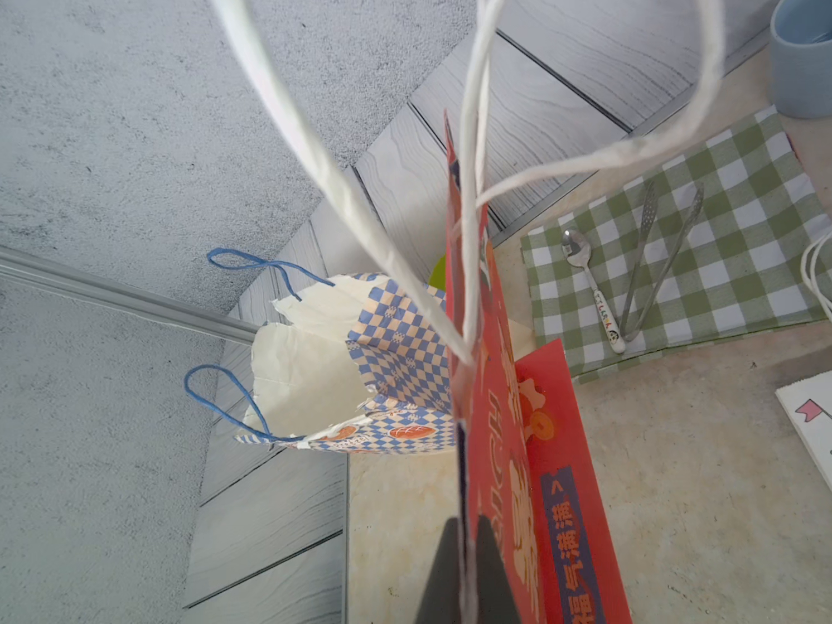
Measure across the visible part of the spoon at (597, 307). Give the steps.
Actual size: about 16.8 cm
Endpoints: (570, 229), (613, 351)
Size in the image = sqrt((613 - 570)^2 + (351 - 229)^2) = 129 px
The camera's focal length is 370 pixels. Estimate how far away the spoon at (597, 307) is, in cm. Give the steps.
Distance from the camera = focal length * actual size / size in the image = 370 * 16.8 / 129 = 48.2 cm
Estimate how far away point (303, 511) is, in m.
0.657
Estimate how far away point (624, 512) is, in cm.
39.1
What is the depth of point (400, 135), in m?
0.579
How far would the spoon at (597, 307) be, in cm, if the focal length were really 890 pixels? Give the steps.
Distance from the camera = focal length * actual size / size in the image = 890 * 16.8 / 129 = 115.9 cm
